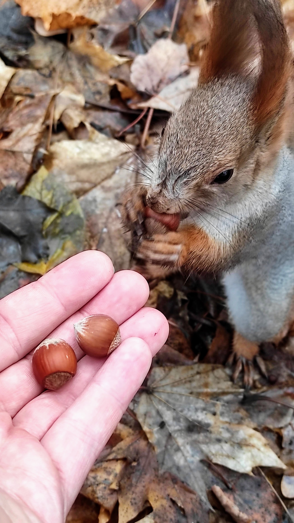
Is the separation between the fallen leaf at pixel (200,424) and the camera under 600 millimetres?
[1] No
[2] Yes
2
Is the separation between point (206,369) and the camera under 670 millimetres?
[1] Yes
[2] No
1
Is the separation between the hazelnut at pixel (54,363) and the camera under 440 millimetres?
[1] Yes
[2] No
1
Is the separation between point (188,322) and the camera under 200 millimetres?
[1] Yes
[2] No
2
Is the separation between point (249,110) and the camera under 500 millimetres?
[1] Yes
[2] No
1
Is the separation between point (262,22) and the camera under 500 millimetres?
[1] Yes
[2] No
1
